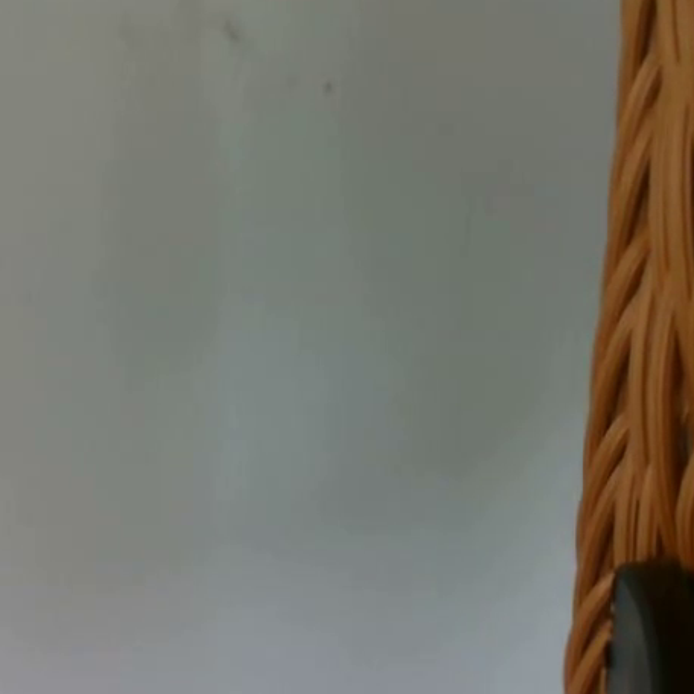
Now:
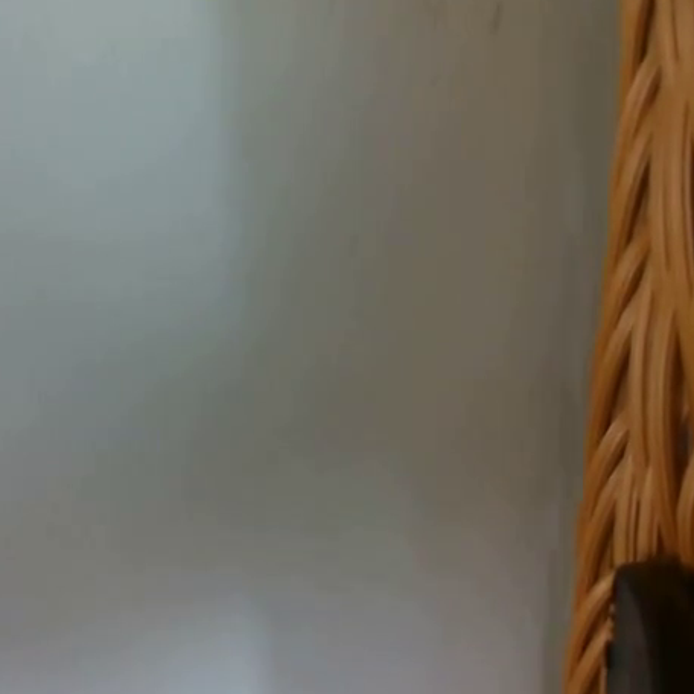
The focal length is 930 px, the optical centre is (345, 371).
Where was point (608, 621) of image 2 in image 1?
on the gripper
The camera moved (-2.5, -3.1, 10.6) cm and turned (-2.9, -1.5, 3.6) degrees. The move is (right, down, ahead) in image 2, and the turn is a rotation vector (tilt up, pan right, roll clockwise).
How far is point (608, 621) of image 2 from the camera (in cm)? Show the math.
Same point in image 1: it moves with the camera, so can't triangulate
Estimated depth ≈ 13.2 cm
